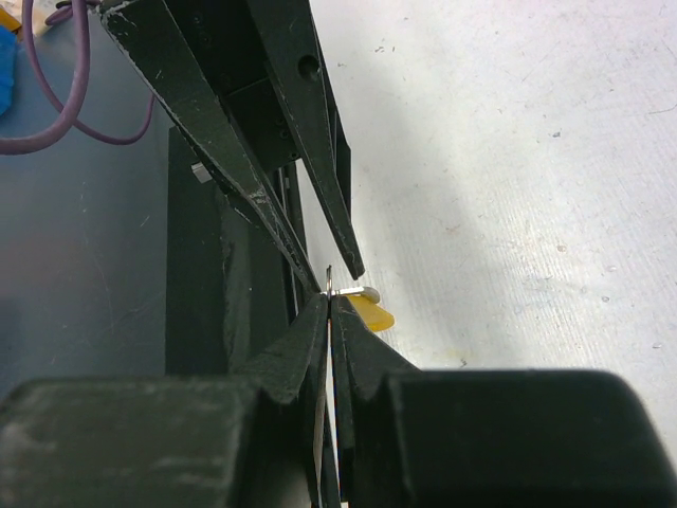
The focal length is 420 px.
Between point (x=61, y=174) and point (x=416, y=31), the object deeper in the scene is point (x=61, y=174).
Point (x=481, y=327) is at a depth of 11.6 inches.
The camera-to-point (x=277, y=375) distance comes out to 3.1 inches.
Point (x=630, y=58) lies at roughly 12.5 inches from the camera.
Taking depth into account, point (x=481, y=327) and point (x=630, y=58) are 9.4 inches apart.
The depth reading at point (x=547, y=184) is 12.2 inches.
